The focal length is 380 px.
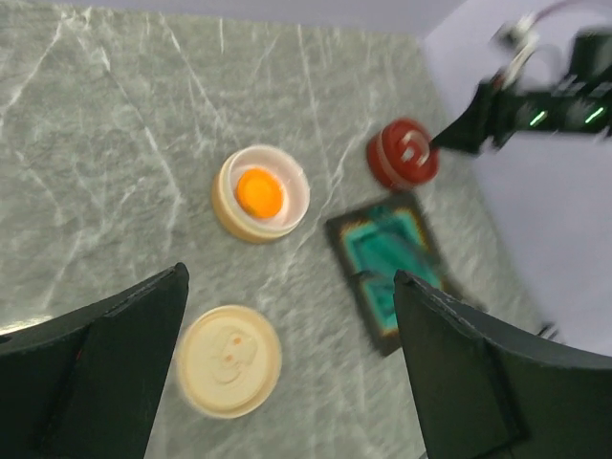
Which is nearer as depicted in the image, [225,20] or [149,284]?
[149,284]

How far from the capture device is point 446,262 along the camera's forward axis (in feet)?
2.217

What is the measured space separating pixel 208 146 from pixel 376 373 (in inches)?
15.15

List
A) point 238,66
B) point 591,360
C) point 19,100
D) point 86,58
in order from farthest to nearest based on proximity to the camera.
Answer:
point 238,66 > point 86,58 > point 19,100 > point 591,360

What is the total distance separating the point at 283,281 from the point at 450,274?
1.135 feet

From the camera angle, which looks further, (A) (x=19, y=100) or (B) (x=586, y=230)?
(B) (x=586, y=230)

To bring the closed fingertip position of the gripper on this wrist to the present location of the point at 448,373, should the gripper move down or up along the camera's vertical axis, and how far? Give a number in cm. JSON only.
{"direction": "down", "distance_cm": 1.8}

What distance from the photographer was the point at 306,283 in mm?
506

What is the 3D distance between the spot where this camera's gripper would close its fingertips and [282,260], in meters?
0.349

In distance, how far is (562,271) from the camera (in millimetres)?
767

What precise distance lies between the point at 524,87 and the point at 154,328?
0.550 meters

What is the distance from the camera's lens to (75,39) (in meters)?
0.431

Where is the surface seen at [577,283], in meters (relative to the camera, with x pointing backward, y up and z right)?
(-0.753, -0.105, 0.554)

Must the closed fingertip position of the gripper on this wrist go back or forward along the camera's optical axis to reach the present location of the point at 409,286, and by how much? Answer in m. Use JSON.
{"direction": "back", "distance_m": 0.019}

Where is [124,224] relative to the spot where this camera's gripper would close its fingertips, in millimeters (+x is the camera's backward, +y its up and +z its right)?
(-254, 26, -189)

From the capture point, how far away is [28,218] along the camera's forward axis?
1.176ft

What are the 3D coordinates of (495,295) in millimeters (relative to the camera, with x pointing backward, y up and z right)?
(-730, -126, 375)

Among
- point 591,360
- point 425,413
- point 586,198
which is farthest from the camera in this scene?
point 586,198

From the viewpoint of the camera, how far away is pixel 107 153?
415 millimetres

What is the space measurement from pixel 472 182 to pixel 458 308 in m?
0.782

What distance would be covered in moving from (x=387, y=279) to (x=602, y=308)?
1.627 ft

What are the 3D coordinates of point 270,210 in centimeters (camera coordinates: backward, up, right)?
(-46.0, 2.6, -4.2)

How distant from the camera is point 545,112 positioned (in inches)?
18.38

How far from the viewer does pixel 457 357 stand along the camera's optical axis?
0.089m

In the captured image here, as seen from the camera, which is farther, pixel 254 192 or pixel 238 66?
pixel 238 66

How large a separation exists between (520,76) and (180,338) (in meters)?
0.541

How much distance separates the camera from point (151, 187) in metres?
0.431
